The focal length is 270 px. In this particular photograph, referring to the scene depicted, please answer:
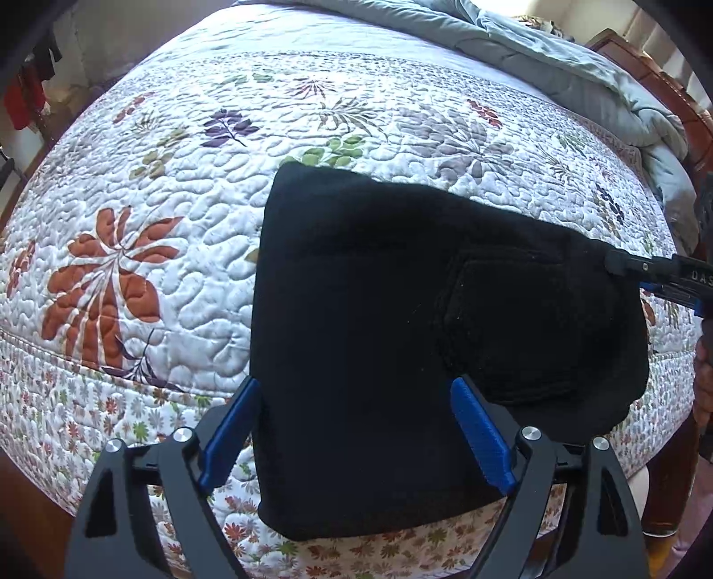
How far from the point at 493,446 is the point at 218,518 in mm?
163

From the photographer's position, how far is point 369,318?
13.9cm

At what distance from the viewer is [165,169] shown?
196 mm

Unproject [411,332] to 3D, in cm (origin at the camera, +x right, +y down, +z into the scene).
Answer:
(2.9, 1.6, 13.9)

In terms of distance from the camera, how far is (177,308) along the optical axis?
15.5 cm

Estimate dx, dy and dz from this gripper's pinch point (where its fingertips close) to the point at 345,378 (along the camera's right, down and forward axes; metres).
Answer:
(-0.005, 0.001, -0.004)

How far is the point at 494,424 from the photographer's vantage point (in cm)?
7.7

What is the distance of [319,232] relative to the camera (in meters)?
0.152

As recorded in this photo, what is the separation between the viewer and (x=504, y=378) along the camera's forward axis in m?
0.137

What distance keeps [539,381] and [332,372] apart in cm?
12.8

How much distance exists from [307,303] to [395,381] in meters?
0.059

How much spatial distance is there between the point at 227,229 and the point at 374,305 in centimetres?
12.7

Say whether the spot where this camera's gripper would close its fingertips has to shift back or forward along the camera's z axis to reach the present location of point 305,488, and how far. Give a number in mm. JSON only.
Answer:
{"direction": "back", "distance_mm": 27}

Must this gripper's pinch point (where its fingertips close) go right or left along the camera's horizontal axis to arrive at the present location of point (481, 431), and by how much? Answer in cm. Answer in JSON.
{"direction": "right", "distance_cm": 4.4}

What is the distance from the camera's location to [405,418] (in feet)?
0.401

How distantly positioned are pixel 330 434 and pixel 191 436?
0.218 feet

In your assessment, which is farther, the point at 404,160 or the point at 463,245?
the point at 404,160

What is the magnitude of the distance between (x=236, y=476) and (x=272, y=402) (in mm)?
66

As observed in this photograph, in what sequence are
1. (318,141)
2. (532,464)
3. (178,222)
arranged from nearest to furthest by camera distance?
(532,464) → (178,222) → (318,141)

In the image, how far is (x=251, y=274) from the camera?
0.174m

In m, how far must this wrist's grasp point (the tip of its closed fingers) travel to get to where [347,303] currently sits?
0.036

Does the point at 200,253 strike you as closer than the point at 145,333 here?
No

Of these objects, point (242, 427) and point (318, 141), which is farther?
point (318, 141)

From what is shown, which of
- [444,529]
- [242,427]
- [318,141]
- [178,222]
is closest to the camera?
[242,427]

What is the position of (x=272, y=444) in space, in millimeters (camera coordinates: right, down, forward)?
(-39, 66, 111)

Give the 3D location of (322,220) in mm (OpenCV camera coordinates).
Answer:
(-19, -48, 152)

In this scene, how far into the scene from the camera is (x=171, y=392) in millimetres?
141
